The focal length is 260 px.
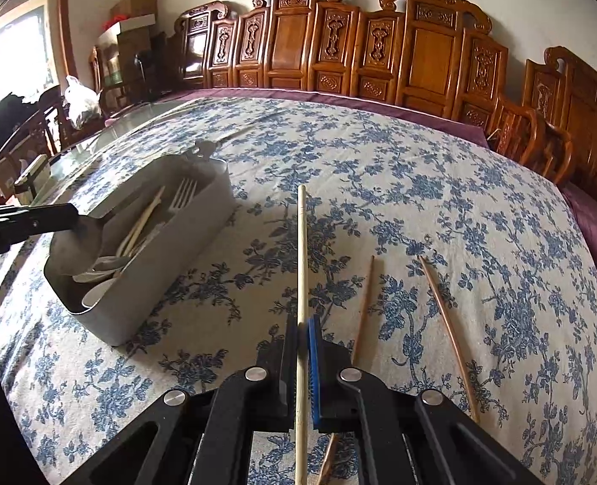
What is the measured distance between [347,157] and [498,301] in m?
0.280

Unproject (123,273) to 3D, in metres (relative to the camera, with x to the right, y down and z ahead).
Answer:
(-0.126, 0.020, 0.156)

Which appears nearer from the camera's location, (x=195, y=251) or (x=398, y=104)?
(x=195, y=251)

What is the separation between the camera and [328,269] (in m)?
0.224

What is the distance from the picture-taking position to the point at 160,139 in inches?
18.66

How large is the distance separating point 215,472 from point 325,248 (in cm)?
21.4

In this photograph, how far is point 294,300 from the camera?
20.3 cm

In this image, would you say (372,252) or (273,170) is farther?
(273,170)

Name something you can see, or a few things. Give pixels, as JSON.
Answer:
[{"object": "spoon", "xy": [91, 232]}, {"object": "pale chopstick", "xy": [302, 248]}]

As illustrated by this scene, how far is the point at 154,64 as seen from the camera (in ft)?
4.318

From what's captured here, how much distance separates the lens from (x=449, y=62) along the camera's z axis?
2.597ft

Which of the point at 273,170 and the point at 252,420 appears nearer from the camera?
the point at 252,420

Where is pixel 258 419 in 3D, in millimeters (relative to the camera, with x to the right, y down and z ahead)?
(-12, 51, 63)

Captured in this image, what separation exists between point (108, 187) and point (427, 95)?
1.194m

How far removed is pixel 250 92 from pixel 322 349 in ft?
4.488

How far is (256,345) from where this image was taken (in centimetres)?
17.6

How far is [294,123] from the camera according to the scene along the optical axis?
1.571 ft

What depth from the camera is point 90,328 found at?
0.143 meters
